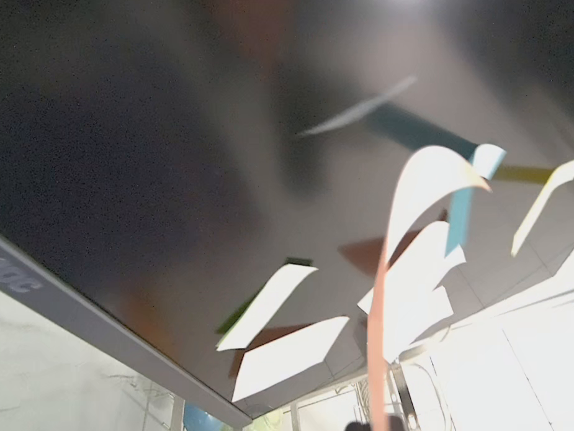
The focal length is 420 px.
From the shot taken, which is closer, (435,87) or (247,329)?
(435,87)

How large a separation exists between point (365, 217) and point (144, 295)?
10.6cm

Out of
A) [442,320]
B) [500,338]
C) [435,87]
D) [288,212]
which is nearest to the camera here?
[435,87]

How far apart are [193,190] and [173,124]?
0.028 m

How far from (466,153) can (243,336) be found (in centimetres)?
15.8

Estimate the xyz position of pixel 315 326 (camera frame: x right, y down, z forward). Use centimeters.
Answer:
(2.1, 6.9, 28.2)

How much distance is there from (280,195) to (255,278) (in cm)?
5.6

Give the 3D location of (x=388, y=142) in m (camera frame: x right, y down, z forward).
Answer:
(0.044, -0.029, 0.171)

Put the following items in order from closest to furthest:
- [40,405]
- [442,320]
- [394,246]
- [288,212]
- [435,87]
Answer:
[435,87] → [288,212] → [394,246] → [442,320] → [40,405]

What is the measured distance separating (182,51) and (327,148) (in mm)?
65

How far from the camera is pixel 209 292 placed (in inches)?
8.23

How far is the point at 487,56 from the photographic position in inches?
5.97

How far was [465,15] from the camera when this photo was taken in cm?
13.5

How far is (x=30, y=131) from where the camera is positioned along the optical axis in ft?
0.409

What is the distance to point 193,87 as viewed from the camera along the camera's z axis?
0.128 m

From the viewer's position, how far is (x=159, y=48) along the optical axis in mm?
118

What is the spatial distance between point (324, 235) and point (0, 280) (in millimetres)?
125

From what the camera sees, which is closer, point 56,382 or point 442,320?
point 442,320

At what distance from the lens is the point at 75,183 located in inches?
5.51

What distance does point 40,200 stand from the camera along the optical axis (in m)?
0.141

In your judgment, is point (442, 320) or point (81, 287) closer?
point (81, 287)

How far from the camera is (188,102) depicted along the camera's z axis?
0.132m

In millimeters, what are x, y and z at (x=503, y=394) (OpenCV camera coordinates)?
(427, 327, 777)
